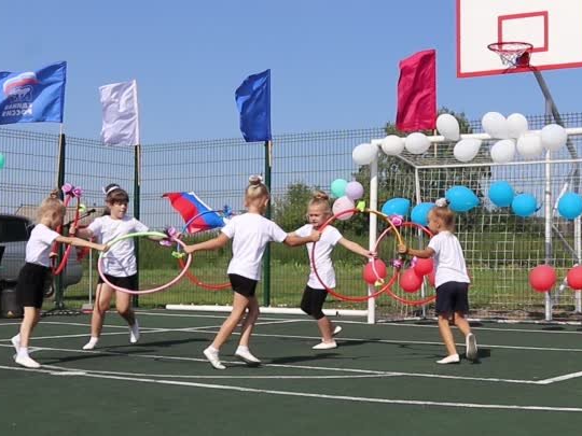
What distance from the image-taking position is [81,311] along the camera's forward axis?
18631mm

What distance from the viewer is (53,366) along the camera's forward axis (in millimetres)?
9915

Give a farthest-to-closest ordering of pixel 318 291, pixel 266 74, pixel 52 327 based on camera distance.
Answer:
pixel 266 74 > pixel 52 327 > pixel 318 291

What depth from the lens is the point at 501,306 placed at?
18.6 m

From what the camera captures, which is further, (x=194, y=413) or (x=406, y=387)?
(x=406, y=387)

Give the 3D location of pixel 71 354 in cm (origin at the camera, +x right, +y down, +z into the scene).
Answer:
(-238, 149, 1108)

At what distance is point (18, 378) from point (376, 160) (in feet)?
26.6

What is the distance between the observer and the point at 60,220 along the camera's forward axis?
10354 millimetres

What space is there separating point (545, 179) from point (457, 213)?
2064mm

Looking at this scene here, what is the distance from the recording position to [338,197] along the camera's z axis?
16.2 meters

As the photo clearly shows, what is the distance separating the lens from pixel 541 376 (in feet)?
29.8

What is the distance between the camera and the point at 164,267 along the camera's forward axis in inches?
824

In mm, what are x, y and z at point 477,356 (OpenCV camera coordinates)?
(1961, 1459, 10547)

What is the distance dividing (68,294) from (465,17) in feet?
39.3

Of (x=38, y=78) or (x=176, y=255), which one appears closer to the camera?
(x=176, y=255)

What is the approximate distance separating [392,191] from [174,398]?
1036cm

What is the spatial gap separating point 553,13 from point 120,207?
8061mm

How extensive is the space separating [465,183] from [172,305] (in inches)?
255

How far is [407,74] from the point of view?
16739 mm

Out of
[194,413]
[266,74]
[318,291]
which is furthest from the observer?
[266,74]

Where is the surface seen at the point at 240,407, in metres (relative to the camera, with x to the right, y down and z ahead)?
(-0.36, 1.35, 7.23)

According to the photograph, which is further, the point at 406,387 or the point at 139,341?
the point at 139,341

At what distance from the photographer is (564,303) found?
705 inches
